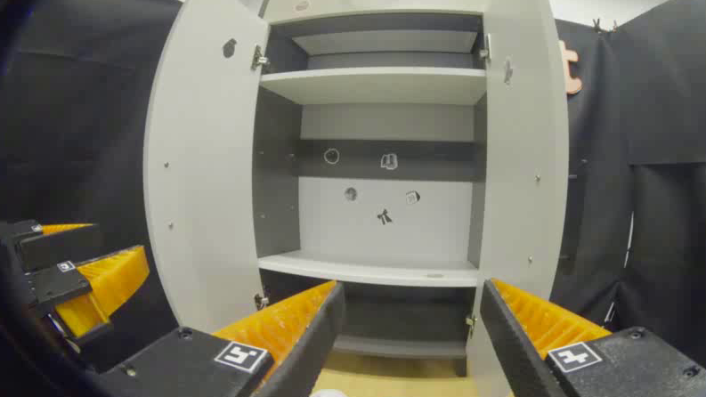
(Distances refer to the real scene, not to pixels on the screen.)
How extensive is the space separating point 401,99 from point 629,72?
3.384 feet

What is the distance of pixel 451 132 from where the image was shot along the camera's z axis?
721 mm

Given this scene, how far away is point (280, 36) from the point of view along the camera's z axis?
578mm

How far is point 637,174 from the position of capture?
69.1 centimetres

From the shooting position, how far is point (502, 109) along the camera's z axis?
14.29 inches

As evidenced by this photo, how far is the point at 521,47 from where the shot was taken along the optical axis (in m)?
0.261

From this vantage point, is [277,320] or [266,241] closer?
[277,320]

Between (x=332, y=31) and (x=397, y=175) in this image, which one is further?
(x=397, y=175)

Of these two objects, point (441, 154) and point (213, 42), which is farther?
point (441, 154)

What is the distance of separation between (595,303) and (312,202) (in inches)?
48.71

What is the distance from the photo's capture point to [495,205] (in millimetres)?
404

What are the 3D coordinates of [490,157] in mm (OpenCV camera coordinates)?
(234, -79, 441)

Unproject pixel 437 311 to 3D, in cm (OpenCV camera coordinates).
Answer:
(21.6, 35.6, 70.3)

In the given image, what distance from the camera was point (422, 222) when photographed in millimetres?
769

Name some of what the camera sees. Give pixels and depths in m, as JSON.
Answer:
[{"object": "grey shoe cabinet", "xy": [379, 150], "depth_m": 0.777}]

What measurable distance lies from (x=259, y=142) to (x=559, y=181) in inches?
22.54

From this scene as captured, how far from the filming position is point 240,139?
0.526 meters

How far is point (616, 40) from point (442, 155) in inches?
43.91
